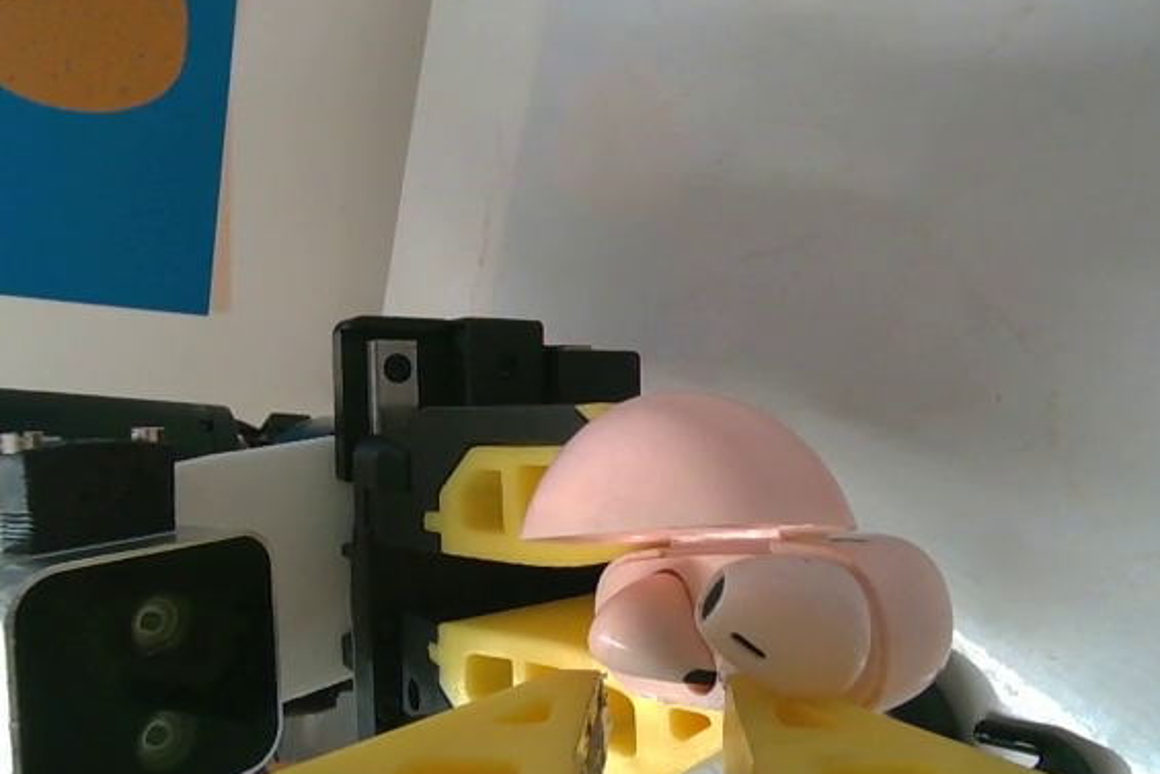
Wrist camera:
For a two-finger grasp, how wide is the earbud seen at (787, 618)? [m]
Answer: 0.019 meters
